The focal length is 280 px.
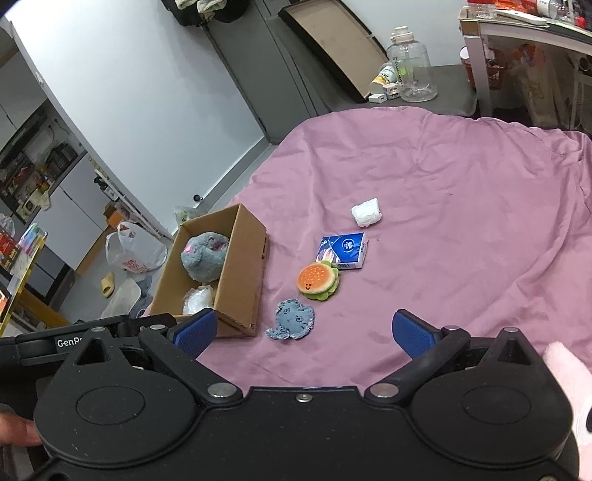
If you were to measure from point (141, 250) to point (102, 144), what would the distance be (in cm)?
60.0

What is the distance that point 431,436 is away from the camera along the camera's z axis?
0.128 feet

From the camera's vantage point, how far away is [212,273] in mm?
452

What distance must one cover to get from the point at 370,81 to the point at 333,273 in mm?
750

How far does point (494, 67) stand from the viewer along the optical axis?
0.501 metres

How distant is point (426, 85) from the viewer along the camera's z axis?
0.628 metres

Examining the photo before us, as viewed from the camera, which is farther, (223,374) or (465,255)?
(223,374)

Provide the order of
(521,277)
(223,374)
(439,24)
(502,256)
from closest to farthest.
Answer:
(521,277) < (502,256) < (223,374) < (439,24)

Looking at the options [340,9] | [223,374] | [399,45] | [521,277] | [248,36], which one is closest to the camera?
[521,277]

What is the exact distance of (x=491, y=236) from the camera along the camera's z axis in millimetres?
313

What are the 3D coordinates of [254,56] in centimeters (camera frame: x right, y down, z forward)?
(-27.6, -102.6, 124.5)

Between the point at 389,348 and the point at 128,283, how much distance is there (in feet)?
5.442

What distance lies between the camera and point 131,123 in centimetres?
109.8

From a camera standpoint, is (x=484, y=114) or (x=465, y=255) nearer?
(x=465, y=255)

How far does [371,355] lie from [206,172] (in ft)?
4.950

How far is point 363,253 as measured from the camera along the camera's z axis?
381 mm

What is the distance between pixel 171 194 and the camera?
4.575ft

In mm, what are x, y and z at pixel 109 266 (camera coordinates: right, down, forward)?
(-1504, 173, 1749)

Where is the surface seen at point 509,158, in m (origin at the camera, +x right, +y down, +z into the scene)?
(0.354, -0.148, 0.364)

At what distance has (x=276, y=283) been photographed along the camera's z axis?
0.437m

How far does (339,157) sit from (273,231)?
211 millimetres

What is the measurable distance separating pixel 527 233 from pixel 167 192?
1543mm
